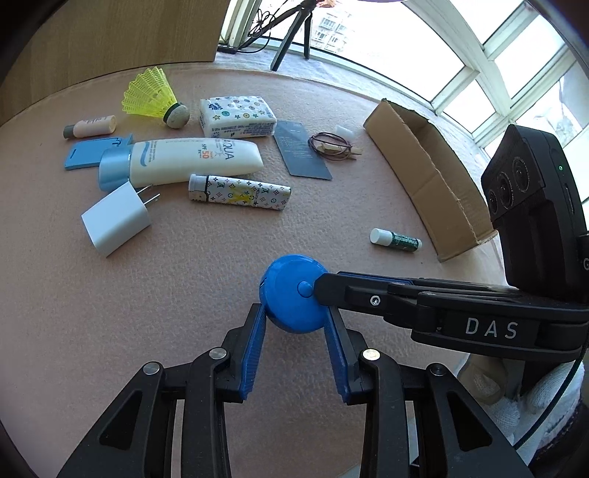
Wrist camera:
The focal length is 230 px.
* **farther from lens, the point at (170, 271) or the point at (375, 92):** The point at (375, 92).
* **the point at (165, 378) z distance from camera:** 0.063 metres.
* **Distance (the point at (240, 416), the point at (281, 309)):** 0.084 metres.
